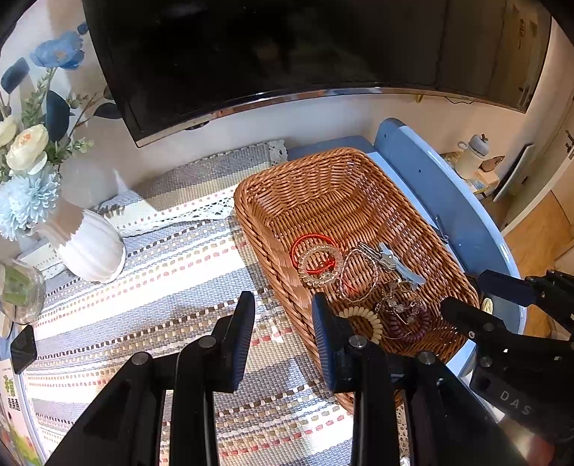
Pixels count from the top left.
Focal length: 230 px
Question: Estimate the distance between the camera and point (363, 361). Report lengths in centimetres. Tell me briefly.
Answer: 6.5 cm.

Question: distance camera point (150, 292)
Report lengths in centimetres. Tell me briefly.
Answer: 27.0 cm from the camera.

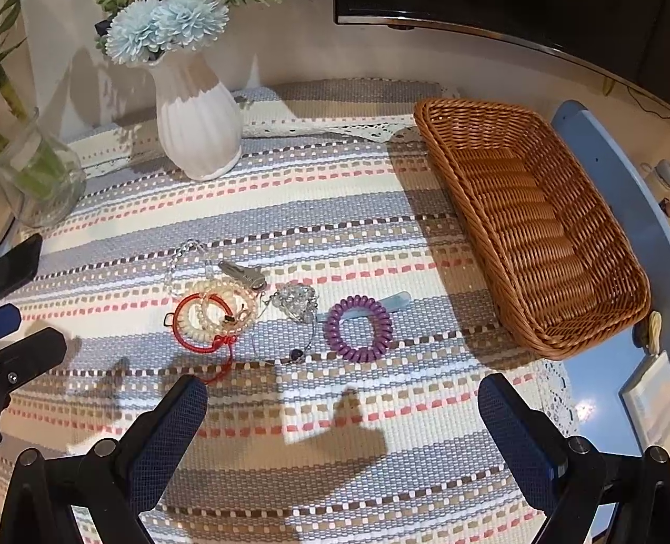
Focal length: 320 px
Question: Estimate the distance between the camera and point (551, 229). Report lengths in centimetres. Tell me briefly.
Answer: 30.1 cm.

Question: distance camera point (313, 490)
Report lengths in centimetres. Tell me briefly.
Answer: 20.8 cm from the camera.

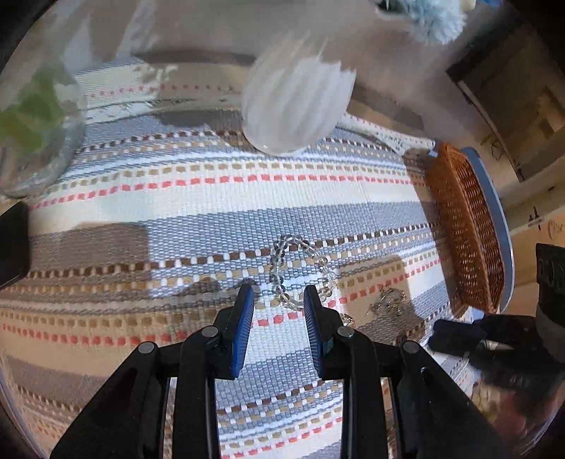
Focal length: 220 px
Question: Estimate the distance between the camera and point (353, 346). Report lengths in centimetres. Tell me briefly.
Answer: 7.0 cm.

Question: distance camera point (392, 282)
Report lengths in centimetres. Tell me briefly.
Answer: 21.6 cm from the camera.

